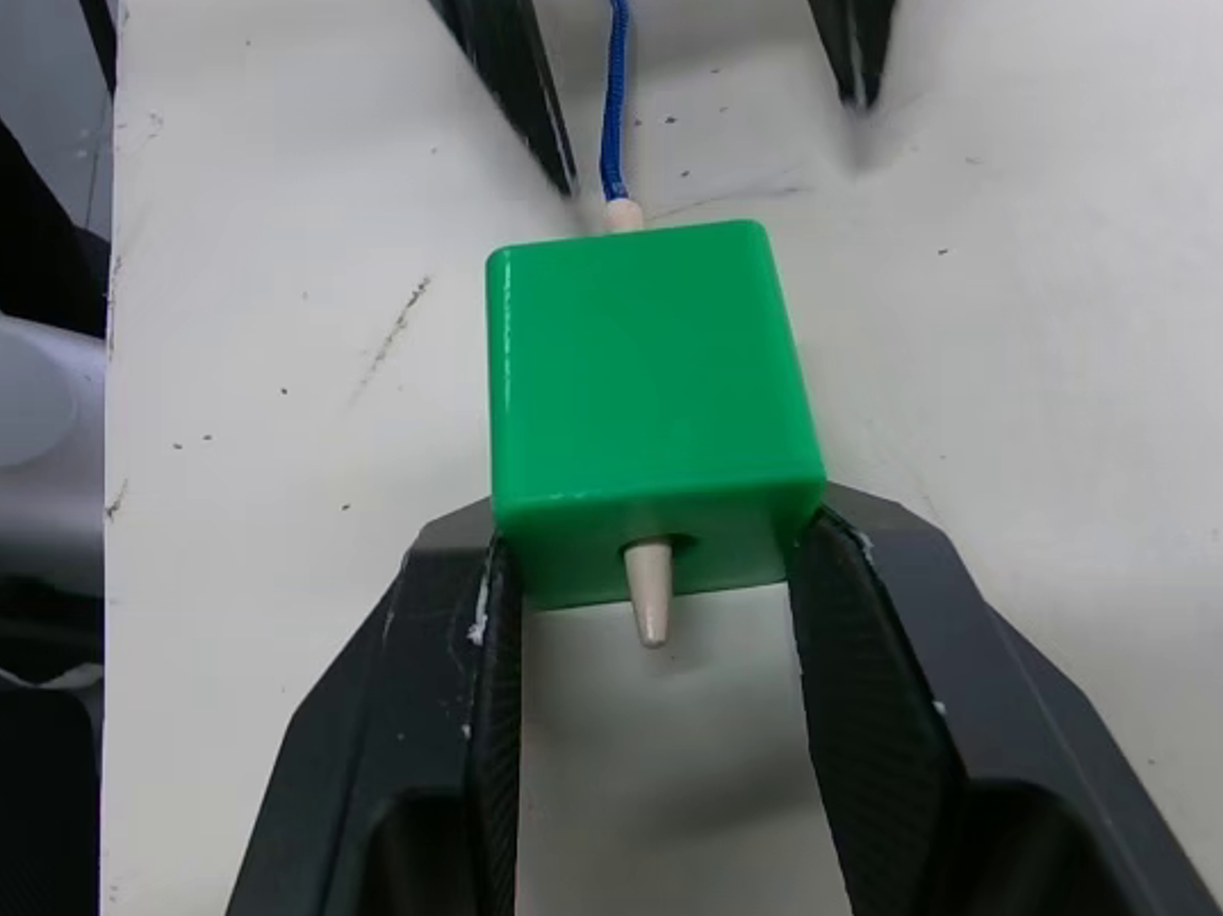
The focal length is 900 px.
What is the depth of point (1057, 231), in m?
0.115
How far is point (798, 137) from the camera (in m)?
0.127
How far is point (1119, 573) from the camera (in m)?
0.095
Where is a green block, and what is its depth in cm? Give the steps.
Location: (647, 399)
Edges: (492, 431), (804, 396)
Size in pixels = sqrt((804 - 492)**2 + (431 - 396)**2) = 314 px
Real size ~ 2.9 cm
Distance = focal length * real size / size in pixels = 900 * 2.9 / 314 = 8.3 cm
